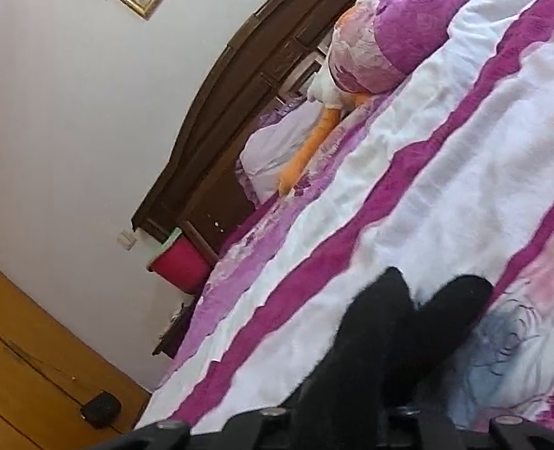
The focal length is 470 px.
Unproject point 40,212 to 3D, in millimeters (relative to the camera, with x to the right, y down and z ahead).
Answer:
(-1348, -103, 2446)

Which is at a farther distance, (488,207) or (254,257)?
(254,257)

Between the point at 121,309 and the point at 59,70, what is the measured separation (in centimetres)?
135.5

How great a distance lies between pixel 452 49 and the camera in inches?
22.88

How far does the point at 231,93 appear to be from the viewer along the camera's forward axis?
2.05m

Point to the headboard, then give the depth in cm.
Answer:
[276,45], 196.5 cm

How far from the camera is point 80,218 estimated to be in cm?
241.7

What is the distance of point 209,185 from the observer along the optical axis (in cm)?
213.2

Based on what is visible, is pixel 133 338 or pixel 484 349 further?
pixel 133 338

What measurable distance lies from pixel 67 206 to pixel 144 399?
1.21m

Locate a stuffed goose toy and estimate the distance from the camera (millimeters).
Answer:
(326,101), 1500 millimeters

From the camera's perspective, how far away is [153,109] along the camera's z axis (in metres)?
2.17

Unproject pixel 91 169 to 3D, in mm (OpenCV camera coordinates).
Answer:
(-965, -305, 2315)

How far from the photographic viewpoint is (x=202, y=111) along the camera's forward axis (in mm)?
2090

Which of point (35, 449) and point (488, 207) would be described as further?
point (35, 449)

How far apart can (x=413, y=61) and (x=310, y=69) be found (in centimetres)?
107.9

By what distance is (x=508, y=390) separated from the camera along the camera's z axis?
162mm

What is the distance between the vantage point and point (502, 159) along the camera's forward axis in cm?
27.4

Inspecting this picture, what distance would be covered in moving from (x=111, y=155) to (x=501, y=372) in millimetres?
2337
